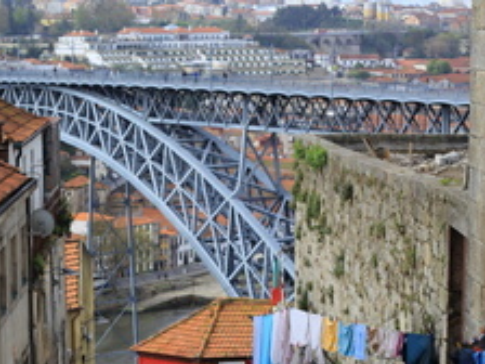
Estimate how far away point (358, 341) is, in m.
11.234
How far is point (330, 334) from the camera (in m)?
12.516
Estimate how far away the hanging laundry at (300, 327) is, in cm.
1281.2
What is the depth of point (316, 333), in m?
12.750
